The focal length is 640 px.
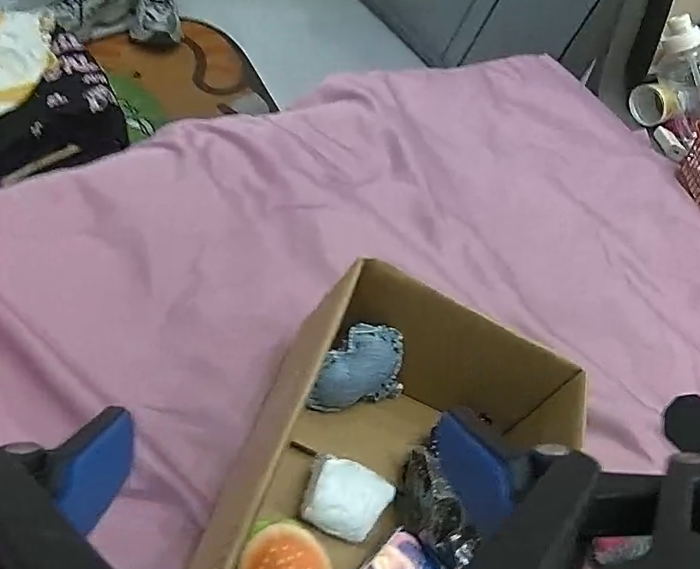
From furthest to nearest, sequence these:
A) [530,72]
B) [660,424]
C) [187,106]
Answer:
[187,106] → [530,72] → [660,424]

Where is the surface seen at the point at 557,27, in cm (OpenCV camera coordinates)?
(46.6, -55.8, 127.4)

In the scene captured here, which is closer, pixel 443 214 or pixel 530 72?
pixel 443 214

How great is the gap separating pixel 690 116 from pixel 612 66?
0.15m

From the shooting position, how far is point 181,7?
4.411ft

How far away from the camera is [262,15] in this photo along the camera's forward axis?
1.44 metres

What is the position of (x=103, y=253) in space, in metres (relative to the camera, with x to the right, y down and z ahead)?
(-0.160, -0.020, 0.394)

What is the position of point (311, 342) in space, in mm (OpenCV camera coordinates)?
(-20, 31, 334)

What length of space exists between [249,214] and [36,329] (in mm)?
173

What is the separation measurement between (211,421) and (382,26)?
1462mm

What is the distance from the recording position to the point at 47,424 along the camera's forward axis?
1.063ft

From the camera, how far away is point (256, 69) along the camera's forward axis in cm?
130.7

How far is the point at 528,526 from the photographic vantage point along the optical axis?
0.08 metres

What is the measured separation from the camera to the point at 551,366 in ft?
1.19

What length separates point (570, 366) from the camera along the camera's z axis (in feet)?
1.17

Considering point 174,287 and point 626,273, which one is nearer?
point 174,287

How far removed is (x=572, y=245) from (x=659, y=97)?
0.45m

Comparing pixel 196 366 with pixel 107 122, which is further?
pixel 107 122

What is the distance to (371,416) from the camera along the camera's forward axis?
0.39 m

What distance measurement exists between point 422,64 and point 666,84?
2.625ft

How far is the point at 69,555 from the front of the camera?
0.216ft

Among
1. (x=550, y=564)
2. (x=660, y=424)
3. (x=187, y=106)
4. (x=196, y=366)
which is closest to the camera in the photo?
(x=550, y=564)

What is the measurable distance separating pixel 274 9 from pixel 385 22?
321mm
